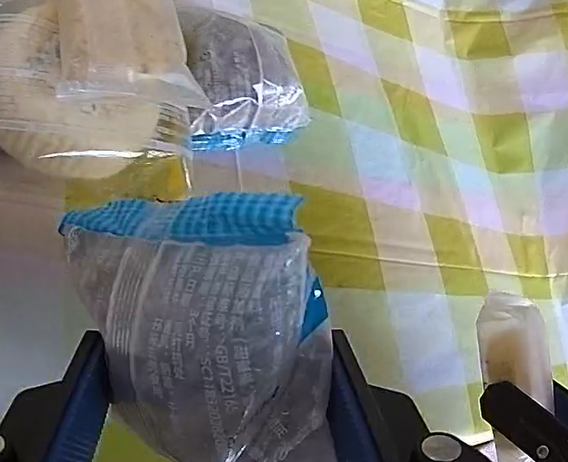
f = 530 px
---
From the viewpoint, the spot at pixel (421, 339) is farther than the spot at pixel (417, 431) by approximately 197 millimeters.
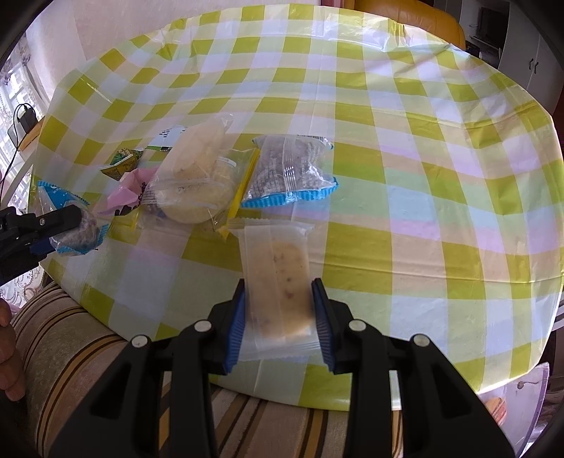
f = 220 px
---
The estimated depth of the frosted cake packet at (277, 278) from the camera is 110 millimeters.
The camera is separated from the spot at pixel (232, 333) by 78 millimeters.
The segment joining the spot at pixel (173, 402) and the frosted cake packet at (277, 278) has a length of 79 millimeters.
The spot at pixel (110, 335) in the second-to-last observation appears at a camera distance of 108 millimeters.
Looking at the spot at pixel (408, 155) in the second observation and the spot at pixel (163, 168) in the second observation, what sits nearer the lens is the spot at pixel (163, 168) in the second observation.
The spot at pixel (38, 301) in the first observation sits 166 millimeters from the camera.
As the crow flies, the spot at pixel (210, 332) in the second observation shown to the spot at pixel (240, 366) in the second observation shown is 73 millimeters.
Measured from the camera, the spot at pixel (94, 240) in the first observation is 120 millimeters away.
